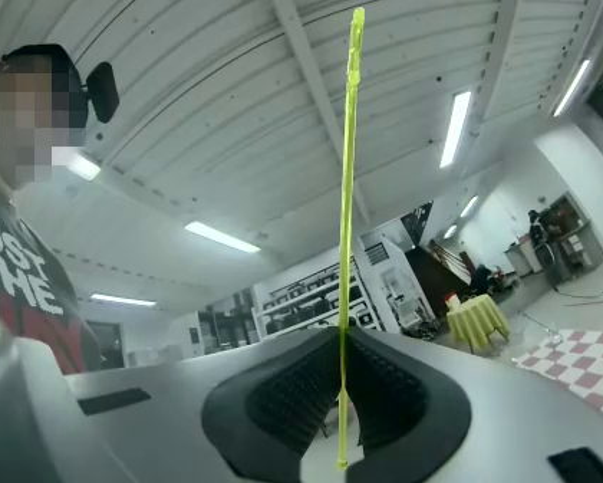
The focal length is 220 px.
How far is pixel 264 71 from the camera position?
142.8 cm

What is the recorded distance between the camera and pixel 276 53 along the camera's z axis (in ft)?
4.32

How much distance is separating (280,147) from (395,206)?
2.74m

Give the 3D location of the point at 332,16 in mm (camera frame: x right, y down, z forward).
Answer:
(125, -1602, 1092)

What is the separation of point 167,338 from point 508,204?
9.17 metres

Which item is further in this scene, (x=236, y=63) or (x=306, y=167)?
(x=306, y=167)

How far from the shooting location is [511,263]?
368.9cm

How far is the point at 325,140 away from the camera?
7.213 feet

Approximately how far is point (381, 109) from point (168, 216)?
8.824 feet

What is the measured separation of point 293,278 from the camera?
638.1 centimetres

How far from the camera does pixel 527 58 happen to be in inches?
48.67

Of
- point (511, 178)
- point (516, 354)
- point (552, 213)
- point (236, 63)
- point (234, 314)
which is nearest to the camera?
point (236, 63)

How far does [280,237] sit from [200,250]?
1.38 m

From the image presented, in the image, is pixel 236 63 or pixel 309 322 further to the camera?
pixel 309 322

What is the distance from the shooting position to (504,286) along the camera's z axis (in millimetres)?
3437

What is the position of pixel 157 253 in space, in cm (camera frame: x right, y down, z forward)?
(-231.3, 22.8, 334.5)

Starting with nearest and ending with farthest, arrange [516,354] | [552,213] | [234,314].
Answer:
1. [516,354]
2. [552,213]
3. [234,314]

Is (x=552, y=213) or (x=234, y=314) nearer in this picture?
(x=552, y=213)

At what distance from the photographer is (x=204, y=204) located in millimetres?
2671

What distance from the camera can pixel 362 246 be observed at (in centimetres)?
413.0

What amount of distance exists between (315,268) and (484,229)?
5.12m

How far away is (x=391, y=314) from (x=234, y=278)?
3.42 meters

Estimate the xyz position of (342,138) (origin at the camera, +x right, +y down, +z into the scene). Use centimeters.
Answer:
(37.9, -102.5, 199.7)
